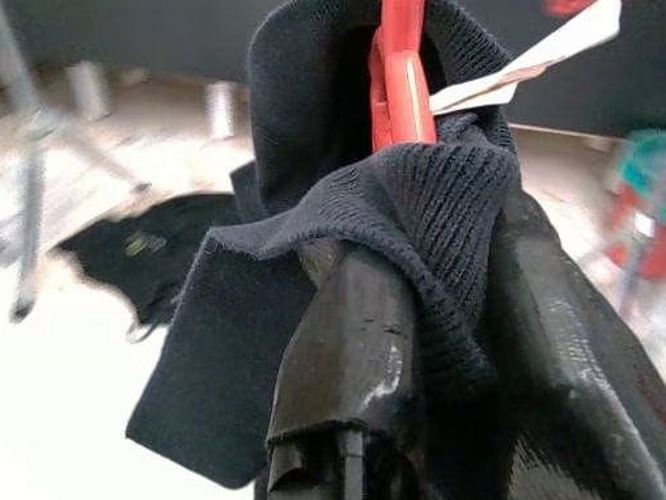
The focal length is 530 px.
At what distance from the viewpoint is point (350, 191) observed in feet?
0.254

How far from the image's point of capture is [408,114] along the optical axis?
0.086m

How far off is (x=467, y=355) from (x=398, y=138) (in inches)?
1.54

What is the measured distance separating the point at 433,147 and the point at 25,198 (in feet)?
3.992

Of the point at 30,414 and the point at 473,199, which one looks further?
the point at 30,414

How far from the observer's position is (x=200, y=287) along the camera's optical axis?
0.118 m

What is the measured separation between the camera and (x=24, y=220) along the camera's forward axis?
1.118m

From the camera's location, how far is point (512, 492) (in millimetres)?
60

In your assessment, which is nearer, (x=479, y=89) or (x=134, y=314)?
(x=479, y=89)

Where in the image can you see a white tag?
(534, 51)

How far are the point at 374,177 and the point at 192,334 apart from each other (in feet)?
0.228

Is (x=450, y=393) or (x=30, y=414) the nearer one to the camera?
(x=450, y=393)

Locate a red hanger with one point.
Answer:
(399,55)

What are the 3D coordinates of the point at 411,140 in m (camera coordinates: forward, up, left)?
(0.083, 0.017, -0.012)

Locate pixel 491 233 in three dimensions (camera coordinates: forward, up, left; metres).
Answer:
(0.067, 0.002, -0.020)

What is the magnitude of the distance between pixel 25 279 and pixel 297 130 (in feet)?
3.607

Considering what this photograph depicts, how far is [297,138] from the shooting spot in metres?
0.125

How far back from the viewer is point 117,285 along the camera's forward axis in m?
1.031

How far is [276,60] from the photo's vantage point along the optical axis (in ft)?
0.369
